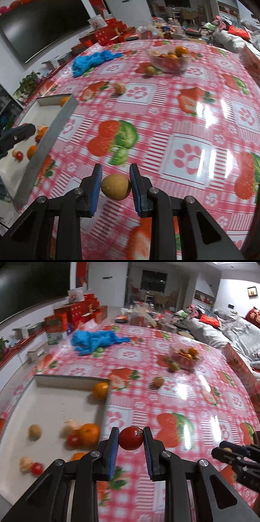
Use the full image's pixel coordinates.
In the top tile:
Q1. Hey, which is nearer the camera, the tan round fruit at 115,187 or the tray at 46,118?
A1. the tan round fruit

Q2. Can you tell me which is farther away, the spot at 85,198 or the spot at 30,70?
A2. the spot at 30,70

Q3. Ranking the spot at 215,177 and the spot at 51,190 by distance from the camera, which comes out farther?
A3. the spot at 51,190

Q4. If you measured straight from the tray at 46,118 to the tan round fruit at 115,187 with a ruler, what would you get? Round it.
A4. 32cm

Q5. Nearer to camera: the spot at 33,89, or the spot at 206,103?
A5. the spot at 206,103

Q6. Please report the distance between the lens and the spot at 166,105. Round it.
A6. 23cm

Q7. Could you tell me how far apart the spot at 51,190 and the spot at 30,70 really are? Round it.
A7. 200cm

